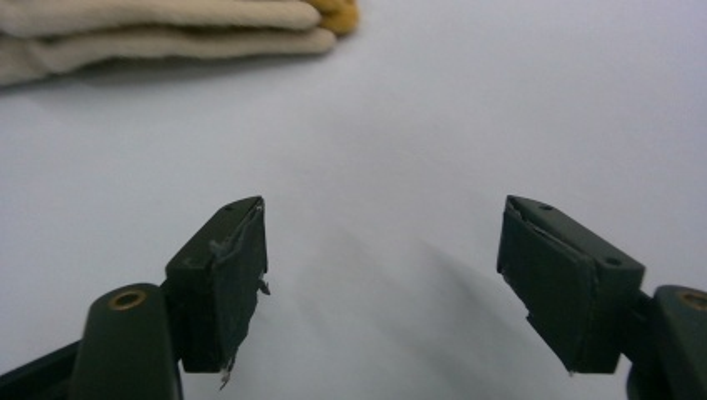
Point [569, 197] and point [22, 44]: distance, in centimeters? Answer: My estimate is 24.4 centimeters.
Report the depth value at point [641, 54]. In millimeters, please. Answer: Depth: 197 millimeters.
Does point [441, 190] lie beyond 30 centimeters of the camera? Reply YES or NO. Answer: NO
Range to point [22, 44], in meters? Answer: Approximately 0.160 meters.
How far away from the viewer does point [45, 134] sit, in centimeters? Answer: I'd say 16.1 centimeters.
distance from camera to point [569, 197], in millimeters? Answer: About 145 millimeters from the camera.
